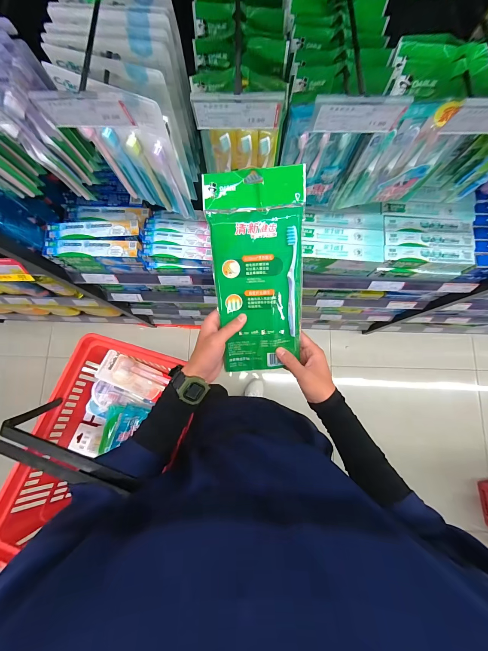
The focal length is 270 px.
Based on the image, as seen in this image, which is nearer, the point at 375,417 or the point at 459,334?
the point at 459,334

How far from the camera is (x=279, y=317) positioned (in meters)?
0.41

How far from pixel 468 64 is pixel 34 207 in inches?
34.29

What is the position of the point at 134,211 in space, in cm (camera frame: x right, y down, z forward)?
(-30.1, -31.3, 73.6)

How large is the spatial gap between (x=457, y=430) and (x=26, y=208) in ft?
6.76

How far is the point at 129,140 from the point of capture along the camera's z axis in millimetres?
387

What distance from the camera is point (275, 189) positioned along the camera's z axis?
0.35 meters

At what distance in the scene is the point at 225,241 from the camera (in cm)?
36.8

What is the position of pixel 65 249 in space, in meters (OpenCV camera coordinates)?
(-0.434, -0.185, 0.654)

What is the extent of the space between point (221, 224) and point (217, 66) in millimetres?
246

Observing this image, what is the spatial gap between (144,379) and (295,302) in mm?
397

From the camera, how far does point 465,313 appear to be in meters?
1.08

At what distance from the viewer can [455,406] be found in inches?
57.32

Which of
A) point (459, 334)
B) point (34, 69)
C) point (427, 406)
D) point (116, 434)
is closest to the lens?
point (34, 69)

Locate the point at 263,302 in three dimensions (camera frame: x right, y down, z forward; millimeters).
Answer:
(30, -34, 401)

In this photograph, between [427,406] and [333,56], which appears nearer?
[333,56]

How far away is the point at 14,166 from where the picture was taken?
488mm

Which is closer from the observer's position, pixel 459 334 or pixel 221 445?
pixel 221 445

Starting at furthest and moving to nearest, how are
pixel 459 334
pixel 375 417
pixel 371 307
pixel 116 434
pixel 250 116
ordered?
pixel 375 417, pixel 459 334, pixel 371 307, pixel 116 434, pixel 250 116

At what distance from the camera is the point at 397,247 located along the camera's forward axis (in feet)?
2.18

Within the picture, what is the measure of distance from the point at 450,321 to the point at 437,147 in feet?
3.13

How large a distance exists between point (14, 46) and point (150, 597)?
649 mm

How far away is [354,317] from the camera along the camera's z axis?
1.19 metres
